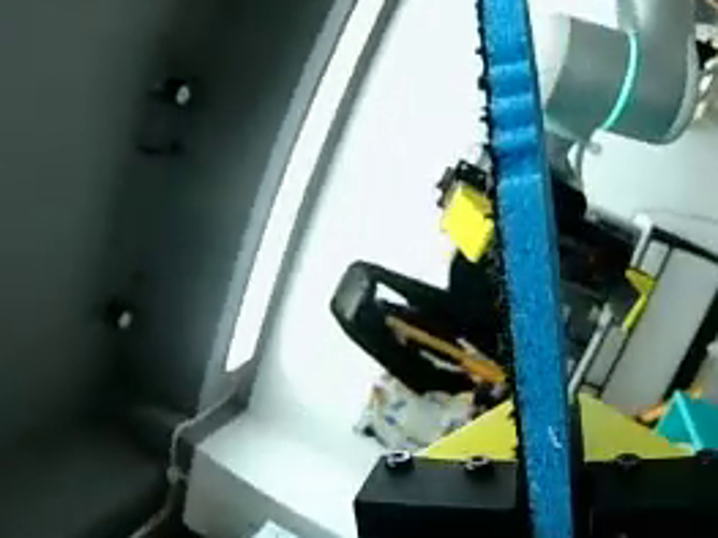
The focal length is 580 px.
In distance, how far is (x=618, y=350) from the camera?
116.97 inches

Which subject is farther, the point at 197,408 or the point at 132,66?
the point at 197,408

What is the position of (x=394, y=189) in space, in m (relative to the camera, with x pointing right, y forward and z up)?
(0.205, 3.352, 0.458)

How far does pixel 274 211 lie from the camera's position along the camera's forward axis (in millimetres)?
3243

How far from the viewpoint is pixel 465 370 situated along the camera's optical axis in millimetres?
2543

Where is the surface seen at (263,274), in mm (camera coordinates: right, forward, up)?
(-574, 3423, -43)

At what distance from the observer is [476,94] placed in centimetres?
305.7

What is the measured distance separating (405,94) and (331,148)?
57.3cm

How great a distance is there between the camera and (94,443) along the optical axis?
3552 millimetres

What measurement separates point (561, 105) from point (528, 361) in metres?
0.46

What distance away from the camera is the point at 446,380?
8.179 ft

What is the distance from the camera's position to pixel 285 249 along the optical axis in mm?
3461

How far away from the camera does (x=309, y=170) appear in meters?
3.29

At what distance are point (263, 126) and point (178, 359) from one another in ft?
5.36

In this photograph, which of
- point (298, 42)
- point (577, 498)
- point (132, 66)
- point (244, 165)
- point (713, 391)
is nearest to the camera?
point (577, 498)

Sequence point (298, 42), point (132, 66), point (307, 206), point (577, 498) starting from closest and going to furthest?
point (577, 498) < point (132, 66) < point (298, 42) < point (307, 206)

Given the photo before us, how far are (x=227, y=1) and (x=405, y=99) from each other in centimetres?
124.4

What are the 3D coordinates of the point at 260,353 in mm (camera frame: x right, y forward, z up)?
(-706, 3992, -590)

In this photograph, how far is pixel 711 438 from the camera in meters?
0.49

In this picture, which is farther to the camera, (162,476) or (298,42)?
(162,476)

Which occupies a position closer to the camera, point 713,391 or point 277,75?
point 713,391

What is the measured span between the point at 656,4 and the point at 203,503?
12.925 feet

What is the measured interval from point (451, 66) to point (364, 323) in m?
1.55
